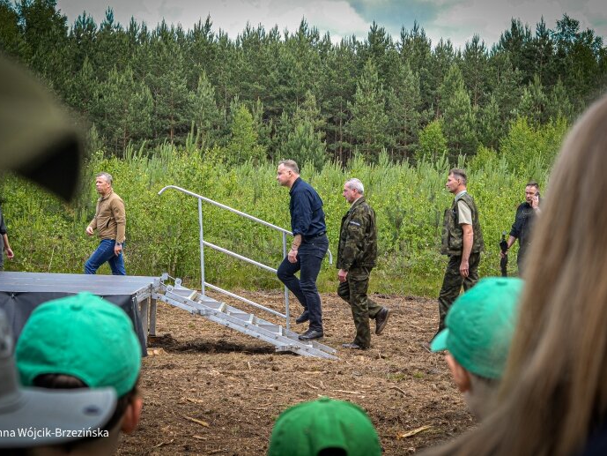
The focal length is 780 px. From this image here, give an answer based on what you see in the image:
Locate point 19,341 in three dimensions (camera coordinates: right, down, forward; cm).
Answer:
(-61, 25, 168)

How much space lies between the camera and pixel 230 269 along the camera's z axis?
1568cm

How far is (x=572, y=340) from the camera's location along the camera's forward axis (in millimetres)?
734

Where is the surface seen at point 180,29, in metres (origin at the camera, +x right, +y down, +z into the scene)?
(-12.10, -19.44, 76.17)

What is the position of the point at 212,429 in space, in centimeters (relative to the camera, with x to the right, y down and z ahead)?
(-70, 155, 599)

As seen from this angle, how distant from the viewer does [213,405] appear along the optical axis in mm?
6671

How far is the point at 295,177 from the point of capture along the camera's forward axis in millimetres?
9164

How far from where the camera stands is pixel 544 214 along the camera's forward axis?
845 mm

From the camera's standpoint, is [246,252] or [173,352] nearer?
[173,352]

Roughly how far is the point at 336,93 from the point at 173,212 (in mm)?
48799

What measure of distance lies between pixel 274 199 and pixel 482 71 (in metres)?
48.0

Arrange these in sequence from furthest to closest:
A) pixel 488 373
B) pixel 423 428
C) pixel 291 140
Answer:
1. pixel 291 140
2. pixel 423 428
3. pixel 488 373

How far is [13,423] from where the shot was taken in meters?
1.02

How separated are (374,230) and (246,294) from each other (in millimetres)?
5519

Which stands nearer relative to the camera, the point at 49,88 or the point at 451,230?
the point at 49,88

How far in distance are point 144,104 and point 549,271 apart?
48335 mm

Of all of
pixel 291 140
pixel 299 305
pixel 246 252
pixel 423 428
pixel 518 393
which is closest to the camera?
pixel 518 393

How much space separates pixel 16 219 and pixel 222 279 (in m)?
4.24

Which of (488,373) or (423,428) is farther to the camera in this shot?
(423,428)

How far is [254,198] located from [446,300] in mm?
12243

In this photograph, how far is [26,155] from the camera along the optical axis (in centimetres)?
69

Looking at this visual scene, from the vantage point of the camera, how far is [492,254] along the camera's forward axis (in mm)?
16268

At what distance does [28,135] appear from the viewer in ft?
2.26
